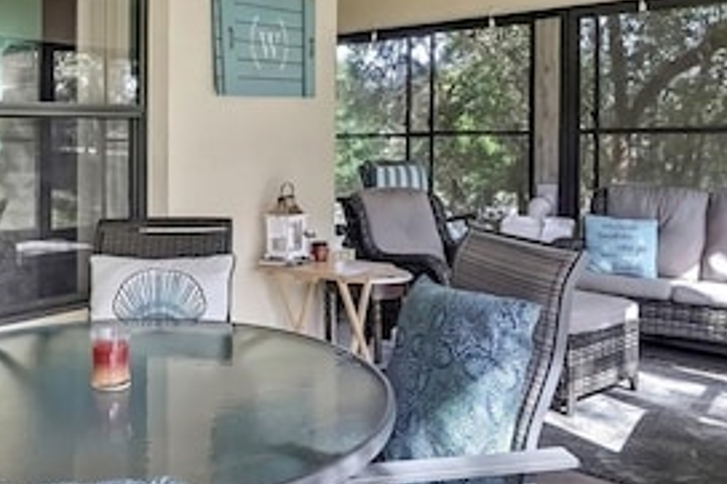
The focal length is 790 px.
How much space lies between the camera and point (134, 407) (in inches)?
65.2

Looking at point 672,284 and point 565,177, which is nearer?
point 672,284

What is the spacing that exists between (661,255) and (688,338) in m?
0.63

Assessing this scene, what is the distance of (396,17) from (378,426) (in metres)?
5.93

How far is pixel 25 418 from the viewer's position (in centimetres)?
157

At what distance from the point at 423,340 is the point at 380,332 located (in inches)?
107

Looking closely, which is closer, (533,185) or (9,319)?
(9,319)

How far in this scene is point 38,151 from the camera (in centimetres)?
305

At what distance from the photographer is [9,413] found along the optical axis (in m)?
1.59

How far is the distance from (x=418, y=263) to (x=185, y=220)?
2.15m

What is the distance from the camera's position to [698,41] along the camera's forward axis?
5.89 metres

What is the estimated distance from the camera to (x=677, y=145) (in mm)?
6037

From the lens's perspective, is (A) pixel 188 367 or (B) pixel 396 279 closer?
(A) pixel 188 367

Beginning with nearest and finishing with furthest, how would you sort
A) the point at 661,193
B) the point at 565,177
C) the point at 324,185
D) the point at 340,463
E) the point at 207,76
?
the point at 340,463, the point at 207,76, the point at 324,185, the point at 661,193, the point at 565,177

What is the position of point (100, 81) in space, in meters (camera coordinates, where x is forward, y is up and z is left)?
(3.28, 0.70, 1.16)

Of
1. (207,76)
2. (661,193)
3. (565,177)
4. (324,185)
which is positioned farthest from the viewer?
(565,177)

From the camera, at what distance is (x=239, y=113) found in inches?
152

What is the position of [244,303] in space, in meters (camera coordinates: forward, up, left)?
(4.05, -0.31, 0.62)

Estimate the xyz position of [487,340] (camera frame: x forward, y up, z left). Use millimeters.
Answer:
(1916, -212, -263)

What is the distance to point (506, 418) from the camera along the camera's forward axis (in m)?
1.89

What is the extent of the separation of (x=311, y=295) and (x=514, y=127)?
3.17 meters

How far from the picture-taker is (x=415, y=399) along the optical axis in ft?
6.62

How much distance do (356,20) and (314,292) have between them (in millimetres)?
3787
